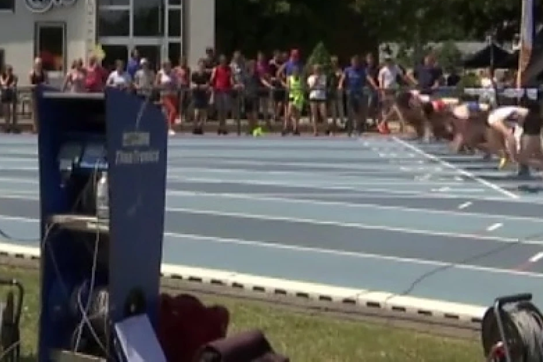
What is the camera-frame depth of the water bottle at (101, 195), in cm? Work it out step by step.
Edges: (102, 172), (103, 219)
Physical span across the view ≈ 17.5 cm
Span in the image = √((103 − 102)² + (219 − 172)²) = 47 px
Focal length ≈ 1240 px
Depth = focal length × physical span / span in the image = 1240 × 17.5 / 47 = 461.7 cm
